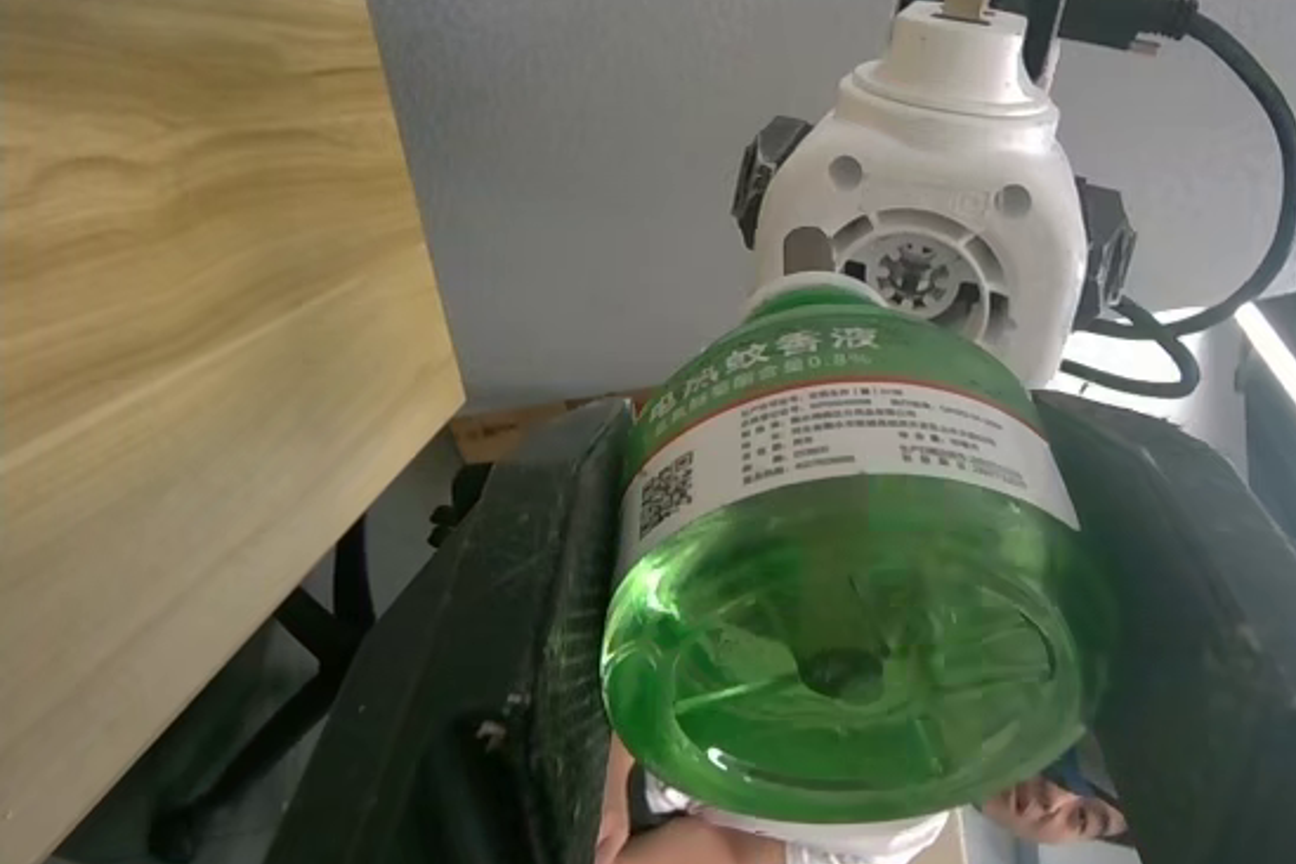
Camera-to-green liquid bottle seen at 858,631 range? Answer: approximately 7.2 cm
Is the green liquid bottle seen at 858,631's width bigger than 7.1 cm? Reply YES or NO. Answer: NO
